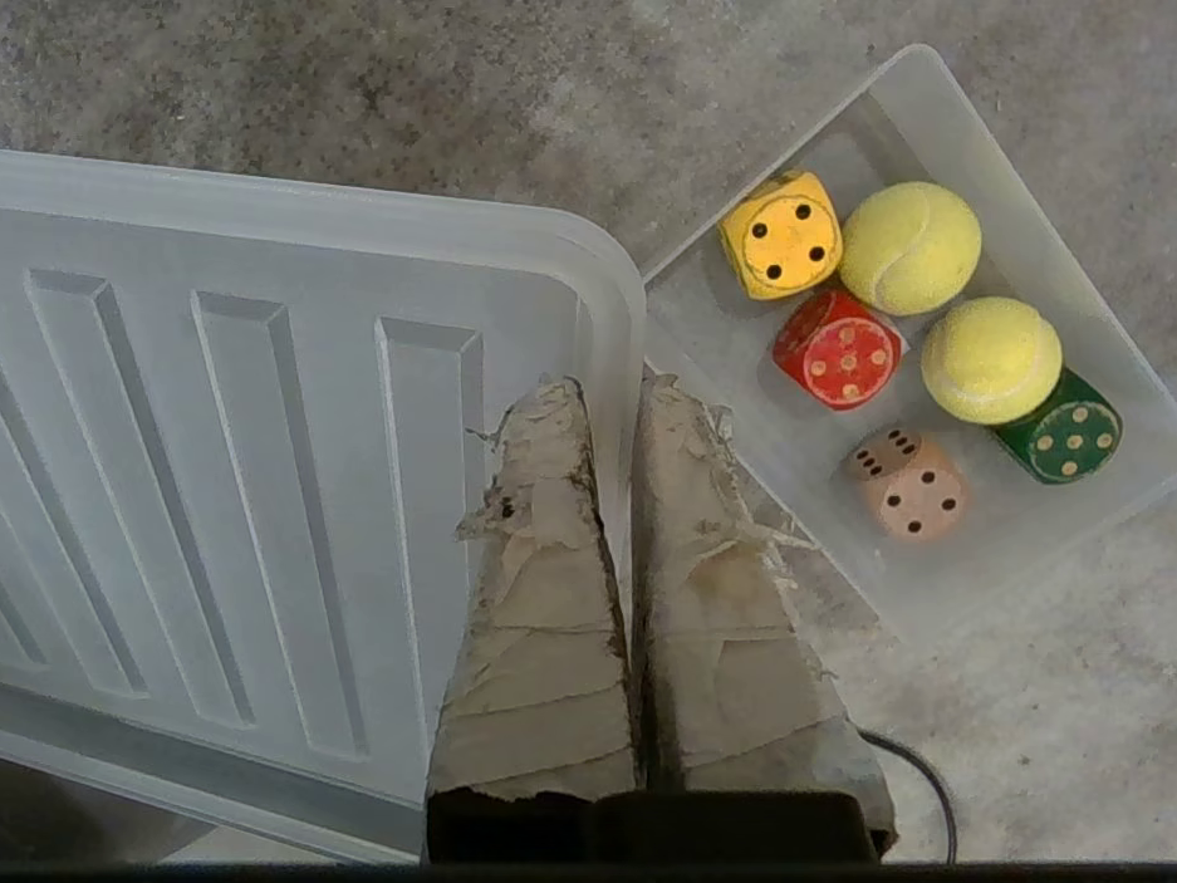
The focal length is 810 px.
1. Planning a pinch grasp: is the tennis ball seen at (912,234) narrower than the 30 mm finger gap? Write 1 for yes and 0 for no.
0
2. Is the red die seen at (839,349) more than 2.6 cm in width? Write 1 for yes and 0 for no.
1
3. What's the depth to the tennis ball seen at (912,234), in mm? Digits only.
369
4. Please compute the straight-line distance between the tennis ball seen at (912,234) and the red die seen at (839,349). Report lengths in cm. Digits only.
6.1
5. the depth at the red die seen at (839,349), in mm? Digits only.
397
